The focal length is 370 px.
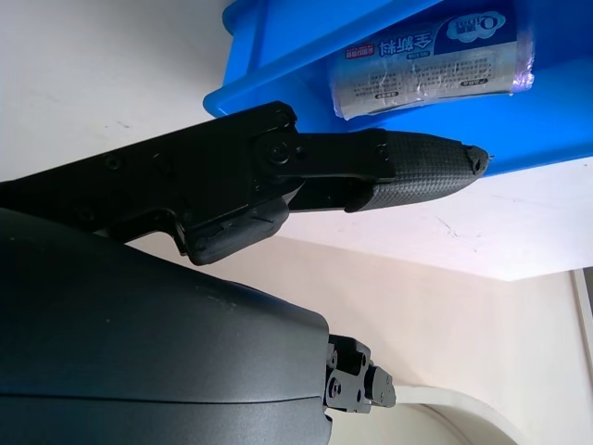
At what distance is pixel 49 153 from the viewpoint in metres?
0.419

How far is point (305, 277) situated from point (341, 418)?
1.173 ft

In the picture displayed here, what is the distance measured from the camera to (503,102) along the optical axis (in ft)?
0.860

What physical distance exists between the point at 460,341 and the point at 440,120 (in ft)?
2.894

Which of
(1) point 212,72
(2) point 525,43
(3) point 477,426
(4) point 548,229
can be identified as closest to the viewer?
(2) point 525,43

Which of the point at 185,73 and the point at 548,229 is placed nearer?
the point at 185,73

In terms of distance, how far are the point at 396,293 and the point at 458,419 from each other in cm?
33.4

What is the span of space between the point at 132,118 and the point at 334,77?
0.219 meters

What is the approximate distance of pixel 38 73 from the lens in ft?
0.976

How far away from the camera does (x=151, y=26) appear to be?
0.806ft

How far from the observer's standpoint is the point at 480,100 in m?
0.272

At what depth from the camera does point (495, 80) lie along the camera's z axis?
0.670 ft

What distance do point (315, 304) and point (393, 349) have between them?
0.779 feet

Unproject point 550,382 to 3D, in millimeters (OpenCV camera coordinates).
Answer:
(697, 450, 1020)

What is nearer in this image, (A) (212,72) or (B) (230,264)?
(A) (212,72)

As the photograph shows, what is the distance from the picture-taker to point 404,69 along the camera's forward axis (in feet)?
0.687

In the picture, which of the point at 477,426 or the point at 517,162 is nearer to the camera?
the point at 517,162

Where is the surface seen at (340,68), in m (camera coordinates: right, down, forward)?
(0.022, -0.094, 0.219)

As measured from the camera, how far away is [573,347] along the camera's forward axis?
1.065 m

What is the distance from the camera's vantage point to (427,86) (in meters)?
0.213

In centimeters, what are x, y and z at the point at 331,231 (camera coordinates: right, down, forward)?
(4.4, 1.3, 59.3)

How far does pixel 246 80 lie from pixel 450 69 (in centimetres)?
11.5

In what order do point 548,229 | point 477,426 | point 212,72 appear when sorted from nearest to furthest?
point 212,72 < point 548,229 < point 477,426
